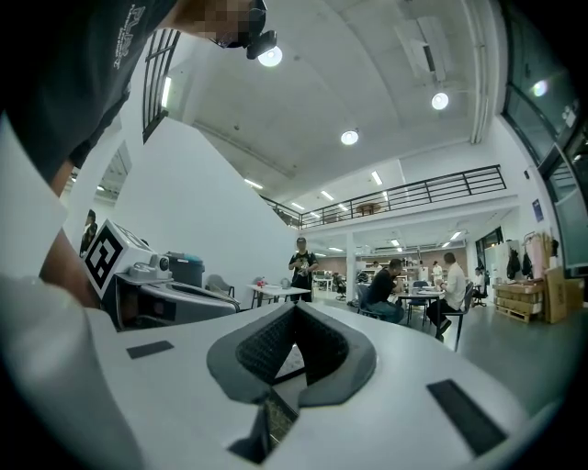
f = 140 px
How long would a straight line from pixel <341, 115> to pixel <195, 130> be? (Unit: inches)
Roughly 160.5 in.
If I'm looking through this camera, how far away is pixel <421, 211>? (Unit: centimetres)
Roughly 289.6 cm.
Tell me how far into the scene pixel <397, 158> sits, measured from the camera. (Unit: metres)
Roughly 3.671 m.
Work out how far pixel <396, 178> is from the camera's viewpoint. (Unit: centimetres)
Roughly 515.8 cm.
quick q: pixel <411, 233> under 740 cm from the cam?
Yes.
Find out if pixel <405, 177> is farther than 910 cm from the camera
No.
